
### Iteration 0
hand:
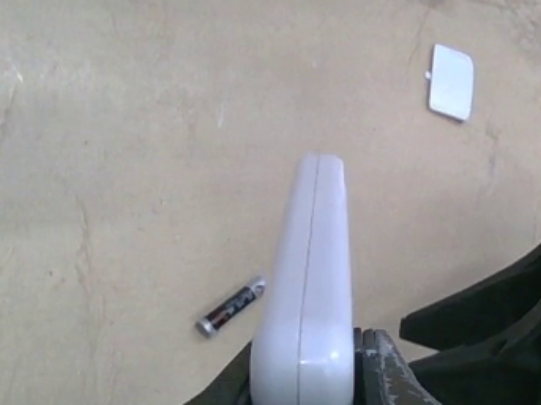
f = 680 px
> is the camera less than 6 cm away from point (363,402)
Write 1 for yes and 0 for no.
0
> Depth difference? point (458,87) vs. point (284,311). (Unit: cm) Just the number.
34.9
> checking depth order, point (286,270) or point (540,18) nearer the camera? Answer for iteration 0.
point (286,270)

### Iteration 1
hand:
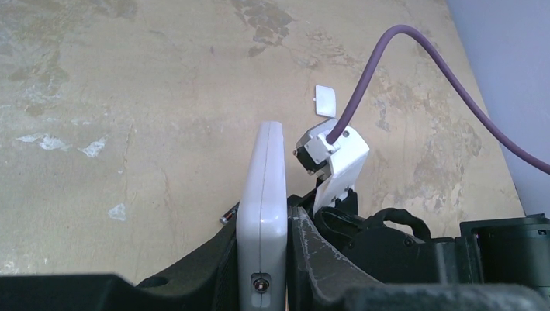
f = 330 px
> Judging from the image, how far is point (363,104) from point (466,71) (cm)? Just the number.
36.6
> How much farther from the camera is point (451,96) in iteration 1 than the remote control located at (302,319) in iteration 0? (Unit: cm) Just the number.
57.5
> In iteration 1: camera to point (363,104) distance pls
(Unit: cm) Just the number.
54.7

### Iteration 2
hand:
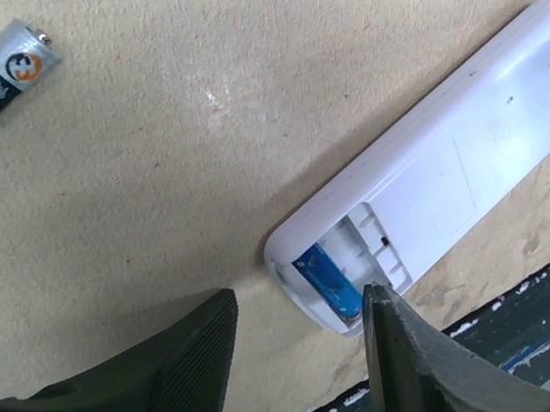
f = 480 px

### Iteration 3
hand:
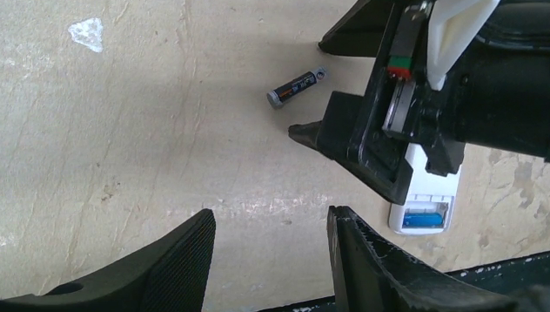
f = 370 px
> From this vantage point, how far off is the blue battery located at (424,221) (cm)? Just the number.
29.0
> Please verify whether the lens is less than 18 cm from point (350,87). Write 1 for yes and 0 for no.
0
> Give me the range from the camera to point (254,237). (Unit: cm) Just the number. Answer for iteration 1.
10.2

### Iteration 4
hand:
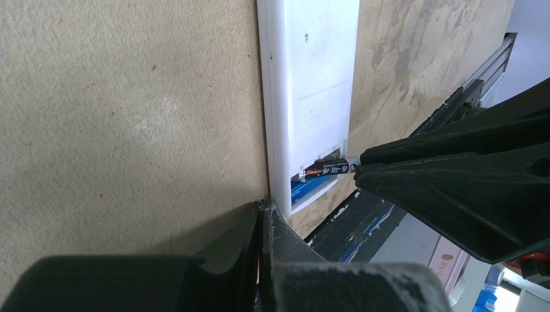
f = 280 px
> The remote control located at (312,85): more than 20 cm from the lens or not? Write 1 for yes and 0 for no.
0
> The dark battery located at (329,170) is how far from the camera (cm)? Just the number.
15.6

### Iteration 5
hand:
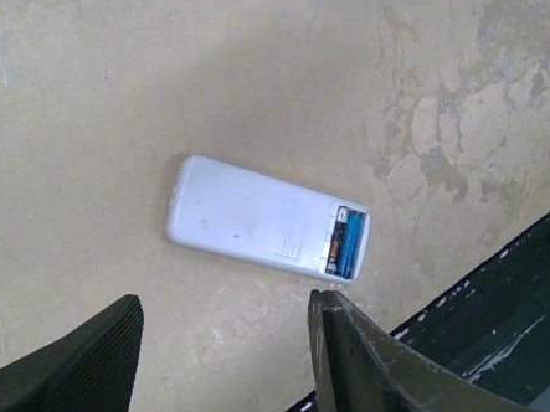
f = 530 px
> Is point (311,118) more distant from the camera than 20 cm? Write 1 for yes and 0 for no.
1
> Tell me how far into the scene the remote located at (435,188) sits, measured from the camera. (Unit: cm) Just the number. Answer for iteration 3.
28.3
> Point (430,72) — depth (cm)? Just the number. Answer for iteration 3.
11.3
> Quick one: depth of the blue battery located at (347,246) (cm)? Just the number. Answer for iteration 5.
35.3
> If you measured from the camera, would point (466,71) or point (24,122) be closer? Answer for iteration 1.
point (24,122)
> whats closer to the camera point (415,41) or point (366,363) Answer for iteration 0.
point (366,363)
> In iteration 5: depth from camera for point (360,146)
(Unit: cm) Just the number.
37.5
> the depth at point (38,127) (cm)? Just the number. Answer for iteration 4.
7.5
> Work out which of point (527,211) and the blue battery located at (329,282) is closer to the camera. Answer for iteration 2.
blue battery located at (329,282)
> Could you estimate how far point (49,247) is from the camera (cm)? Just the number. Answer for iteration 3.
21.3
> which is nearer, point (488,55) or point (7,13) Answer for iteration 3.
point (488,55)
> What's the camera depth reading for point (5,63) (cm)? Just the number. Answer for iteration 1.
33.1
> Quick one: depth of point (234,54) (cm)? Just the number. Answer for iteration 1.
45.8
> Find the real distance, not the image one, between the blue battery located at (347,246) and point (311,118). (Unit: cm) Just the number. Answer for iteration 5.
8.9
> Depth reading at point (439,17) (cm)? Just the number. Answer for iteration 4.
24.9
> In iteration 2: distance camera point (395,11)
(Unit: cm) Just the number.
13.4
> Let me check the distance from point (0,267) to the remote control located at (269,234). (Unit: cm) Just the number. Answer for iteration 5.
15.3
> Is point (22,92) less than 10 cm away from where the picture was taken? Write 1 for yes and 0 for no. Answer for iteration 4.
1
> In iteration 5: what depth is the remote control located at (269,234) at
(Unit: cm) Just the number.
32.7
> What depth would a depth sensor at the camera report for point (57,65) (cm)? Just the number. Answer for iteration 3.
20.0
